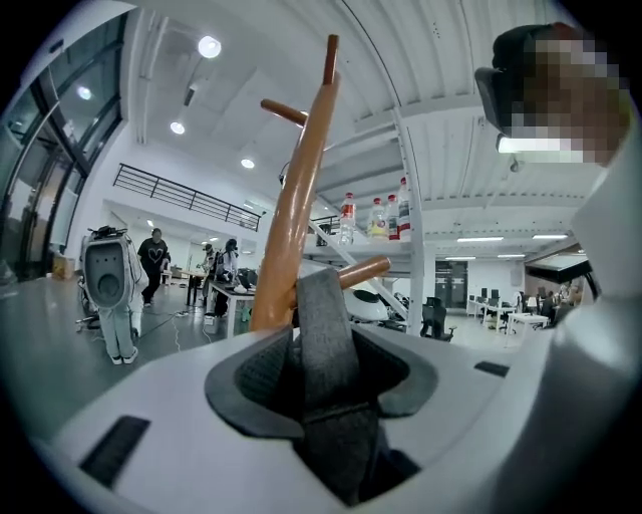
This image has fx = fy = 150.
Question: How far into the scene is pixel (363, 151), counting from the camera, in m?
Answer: approximately 0.559 m

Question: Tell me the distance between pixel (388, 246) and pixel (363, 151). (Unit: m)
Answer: approximately 0.437 m

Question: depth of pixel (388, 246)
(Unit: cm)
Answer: approximately 43.0 cm

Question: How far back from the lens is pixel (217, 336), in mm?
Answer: approximately 1800 mm

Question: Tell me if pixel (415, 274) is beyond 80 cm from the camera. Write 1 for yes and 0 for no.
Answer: 0

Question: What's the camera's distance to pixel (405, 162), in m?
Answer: approximately 0.394 m

